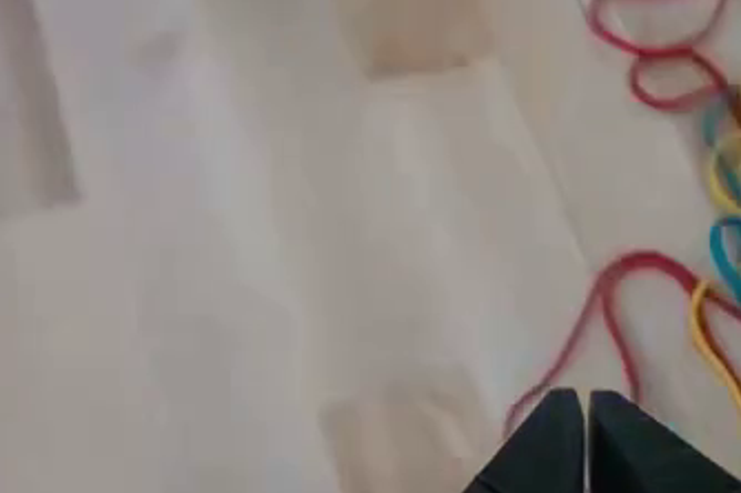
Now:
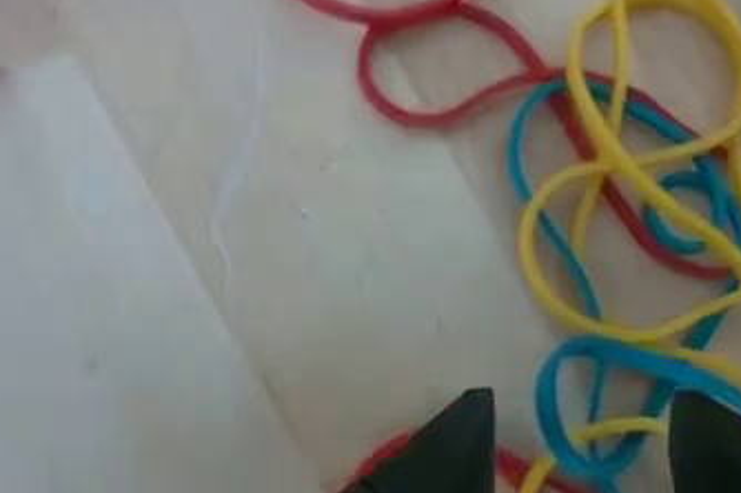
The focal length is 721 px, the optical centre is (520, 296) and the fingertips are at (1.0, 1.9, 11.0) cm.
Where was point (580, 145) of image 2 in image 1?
out of view
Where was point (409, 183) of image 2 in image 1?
[651, 134]
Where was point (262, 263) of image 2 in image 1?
[576, 166]
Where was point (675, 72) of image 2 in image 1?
out of view
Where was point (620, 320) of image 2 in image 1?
out of view
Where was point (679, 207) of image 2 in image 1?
out of view
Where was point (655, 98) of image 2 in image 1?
out of view
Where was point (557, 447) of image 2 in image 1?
[717, 268]
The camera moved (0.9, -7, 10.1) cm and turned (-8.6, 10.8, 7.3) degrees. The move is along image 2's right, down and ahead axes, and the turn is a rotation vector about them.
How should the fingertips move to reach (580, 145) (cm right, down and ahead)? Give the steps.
Match in image 1: out of view, so can't triangulate
Depth by eye ≈ 13.4 cm
Right of the camera = (x - centre x) · depth / focal length = (580 - 520) · 13.4 / 721 = 1.1 cm
Down from the camera = (y - centre y) · depth / focal length = (145 - 296) · 13.4 / 721 = -2.8 cm
From the fingertips = (right, down, depth) - fingertips = (1.1, -2.8, 13.4) - (1.0, 1.9, 11.0) = (0.1, -4.7, 2.4) cm
Between the fingers? no
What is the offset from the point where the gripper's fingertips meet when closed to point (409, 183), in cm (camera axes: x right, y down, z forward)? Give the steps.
Match in image 1: (651, 134)
Lens distortion: small
Without the rotation = (651, 134) rotated by (8.6, -10.8, -7.3) degrees = (487, 11)
Shift in y = 11 - 183 = -172 px
Pixels from centre = 11 - 296 = -285 px
Depth = (focal length · move down - pixels from centre · move ahead) / shift = (721 · (-7) - (-285) · 10.1) / (-172) = (-5047 - (-2878.5)) / (-172) = -2168.5 / (-172) = 12.6 cm
Right of the camera = (x - centre x) · depth / focal length = (409 - 520) · 12.6 / 721 = -1.9 cm
Down from the camera = (y - centre y) · depth / focal length = (183 - 296) · 12.6 / 721 = -2.0 cm
From the fingertips = (right, down, depth) - fingertips = (-1.9, -2.0, 12.6) - (1.0, 1.9, 11.0) = (-2.9, -3.9, 1.6) cm
Between the fingers? no
